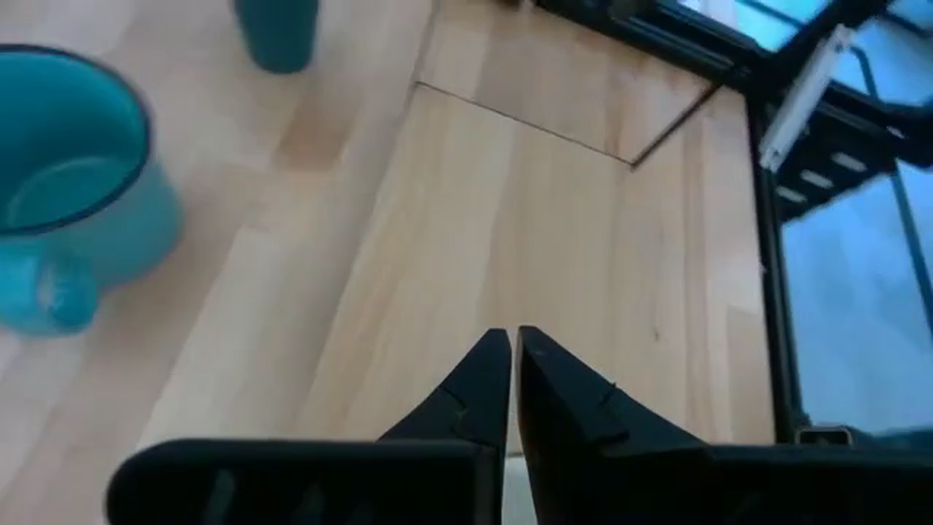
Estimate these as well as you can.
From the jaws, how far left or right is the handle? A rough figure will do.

left: 223 millimetres

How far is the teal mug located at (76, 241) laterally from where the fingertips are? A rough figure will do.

left: 210 millimetres

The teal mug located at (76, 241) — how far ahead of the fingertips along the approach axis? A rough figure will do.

129 millimetres

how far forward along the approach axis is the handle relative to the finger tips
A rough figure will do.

121 millimetres

